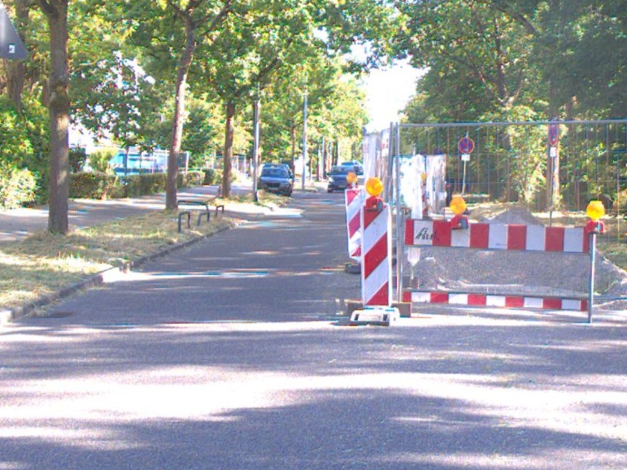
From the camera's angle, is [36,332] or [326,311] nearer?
[36,332]

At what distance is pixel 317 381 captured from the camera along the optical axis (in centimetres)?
964

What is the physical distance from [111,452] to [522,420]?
100 inches

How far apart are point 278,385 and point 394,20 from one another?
39717mm

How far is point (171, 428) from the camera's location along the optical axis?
8.07 meters

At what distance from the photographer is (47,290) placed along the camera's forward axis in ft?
53.9

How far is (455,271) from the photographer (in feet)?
60.9

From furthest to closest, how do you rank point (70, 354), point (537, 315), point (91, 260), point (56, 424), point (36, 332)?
point (91, 260) → point (537, 315) → point (36, 332) → point (70, 354) → point (56, 424)

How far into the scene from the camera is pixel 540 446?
7345mm

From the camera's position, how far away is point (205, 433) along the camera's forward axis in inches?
309

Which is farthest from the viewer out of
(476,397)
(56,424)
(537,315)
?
(537,315)

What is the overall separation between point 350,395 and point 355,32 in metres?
40.2

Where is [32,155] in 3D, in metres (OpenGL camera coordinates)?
(-8.63, 2.34, -40.79)

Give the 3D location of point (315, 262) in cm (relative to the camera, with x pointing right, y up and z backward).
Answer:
(5, -44, -2247)

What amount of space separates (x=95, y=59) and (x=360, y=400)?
1382 inches

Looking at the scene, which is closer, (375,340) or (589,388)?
(589,388)

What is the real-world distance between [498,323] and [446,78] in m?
51.5

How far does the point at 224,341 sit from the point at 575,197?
119ft

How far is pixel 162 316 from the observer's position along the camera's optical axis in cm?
1447

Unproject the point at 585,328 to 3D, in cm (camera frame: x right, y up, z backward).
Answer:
(277, -91, -1328)

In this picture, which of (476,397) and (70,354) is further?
(70,354)

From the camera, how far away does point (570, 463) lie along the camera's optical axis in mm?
6985

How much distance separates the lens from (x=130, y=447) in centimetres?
751
